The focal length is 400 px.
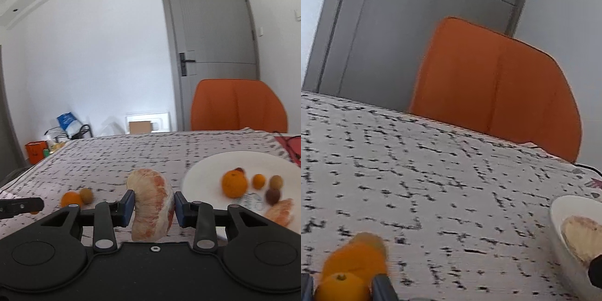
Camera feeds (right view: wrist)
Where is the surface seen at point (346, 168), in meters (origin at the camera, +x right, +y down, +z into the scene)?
(-0.094, 0.016, 0.350)

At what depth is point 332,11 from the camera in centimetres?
155.3

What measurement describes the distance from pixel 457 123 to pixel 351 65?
1.01m

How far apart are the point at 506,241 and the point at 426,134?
0.22 m

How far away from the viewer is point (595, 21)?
1.37m

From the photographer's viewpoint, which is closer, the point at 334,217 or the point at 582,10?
the point at 334,217

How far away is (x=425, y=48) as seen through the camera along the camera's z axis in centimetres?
176.9

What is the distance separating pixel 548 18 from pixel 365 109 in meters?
1.35

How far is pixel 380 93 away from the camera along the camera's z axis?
178.6 centimetres

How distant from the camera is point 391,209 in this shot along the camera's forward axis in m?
0.32

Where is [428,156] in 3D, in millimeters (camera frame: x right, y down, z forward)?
(-26, 7, 453)

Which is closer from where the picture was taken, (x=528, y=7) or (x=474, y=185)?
(x=474, y=185)

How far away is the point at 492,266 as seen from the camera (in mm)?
307

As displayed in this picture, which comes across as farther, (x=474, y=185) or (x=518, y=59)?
(x=518, y=59)

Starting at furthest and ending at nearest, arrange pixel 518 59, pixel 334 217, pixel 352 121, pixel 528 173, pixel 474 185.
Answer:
1. pixel 518 59
2. pixel 528 173
3. pixel 352 121
4. pixel 474 185
5. pixel 334 217

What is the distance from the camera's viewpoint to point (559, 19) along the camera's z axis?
1.57m

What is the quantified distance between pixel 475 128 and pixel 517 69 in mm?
187

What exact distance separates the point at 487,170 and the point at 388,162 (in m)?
0.14

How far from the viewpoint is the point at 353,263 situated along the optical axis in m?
0.20

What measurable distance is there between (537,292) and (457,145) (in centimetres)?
25.9

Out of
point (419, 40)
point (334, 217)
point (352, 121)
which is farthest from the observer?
point (419, 40)

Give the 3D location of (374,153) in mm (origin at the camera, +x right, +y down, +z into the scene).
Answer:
(-79, 3, 401)

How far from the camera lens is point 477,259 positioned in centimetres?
30.8
